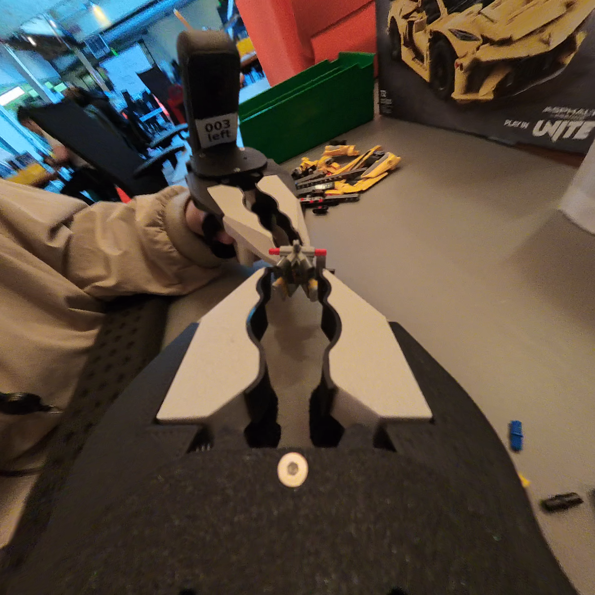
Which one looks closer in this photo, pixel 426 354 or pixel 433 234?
pixel 426 354

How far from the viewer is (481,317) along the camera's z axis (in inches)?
7.88

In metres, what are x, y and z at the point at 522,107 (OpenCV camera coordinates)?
(0.265, -0.224, 0.294)

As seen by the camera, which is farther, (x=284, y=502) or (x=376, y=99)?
(x=376, y=99)

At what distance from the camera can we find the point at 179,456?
55 millimetres

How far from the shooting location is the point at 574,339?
0.170 metres

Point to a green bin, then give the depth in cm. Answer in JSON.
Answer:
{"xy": [309, 109], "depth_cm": 49.1}

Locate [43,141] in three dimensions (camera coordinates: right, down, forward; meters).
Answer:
(-4.106, -2.531, 4.041)

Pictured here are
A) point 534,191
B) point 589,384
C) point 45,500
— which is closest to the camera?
point 589,384

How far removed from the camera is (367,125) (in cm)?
52.8

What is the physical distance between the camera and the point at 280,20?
1.866 feet

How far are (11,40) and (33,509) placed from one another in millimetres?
7330

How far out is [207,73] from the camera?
0.618 feet

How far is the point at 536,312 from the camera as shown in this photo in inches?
7.44

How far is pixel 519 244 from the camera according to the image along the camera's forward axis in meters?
0.229

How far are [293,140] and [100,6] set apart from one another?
6.630 m

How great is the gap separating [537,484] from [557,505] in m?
0.010

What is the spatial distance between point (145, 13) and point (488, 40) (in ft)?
22.034

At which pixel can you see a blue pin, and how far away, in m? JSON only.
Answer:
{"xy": [516, 435], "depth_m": 0.147}
